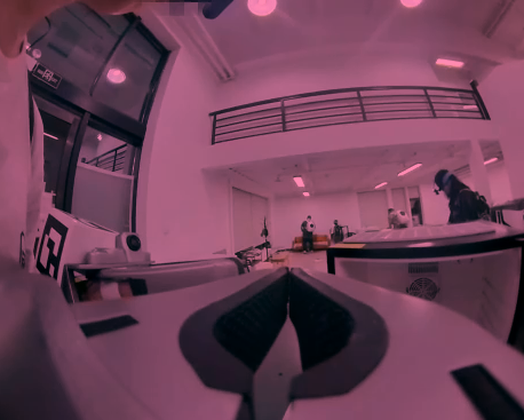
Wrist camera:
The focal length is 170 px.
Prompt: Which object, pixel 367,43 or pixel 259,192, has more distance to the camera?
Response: Comparing how far pixel 367,43 and pixel 259,192 are from the camera, the farther is pixel 259,192.

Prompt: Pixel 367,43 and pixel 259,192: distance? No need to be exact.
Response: The vector from pixel 367,43 to pixel 259,192 has a length of 5.9 metres.

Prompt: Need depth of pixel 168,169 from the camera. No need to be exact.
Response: The distance from the camera to pixel 168,169 is 2.6 metres.

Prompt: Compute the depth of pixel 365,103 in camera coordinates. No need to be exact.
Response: The distance from the camera to pixel 365,103 is 2.5 metres.

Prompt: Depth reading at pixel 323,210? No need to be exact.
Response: Seen from the camera, pixel 323,210 lies at a depth of 7.1 metres.

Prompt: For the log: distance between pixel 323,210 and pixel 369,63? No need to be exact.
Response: Pixel 323,210 and pixel 369,63 sit about 5.7 metres from each other.

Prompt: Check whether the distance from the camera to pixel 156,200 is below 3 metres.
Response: yes

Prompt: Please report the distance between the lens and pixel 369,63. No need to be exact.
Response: The image puts pixel 369,63 at a depth of 2.5 metres.

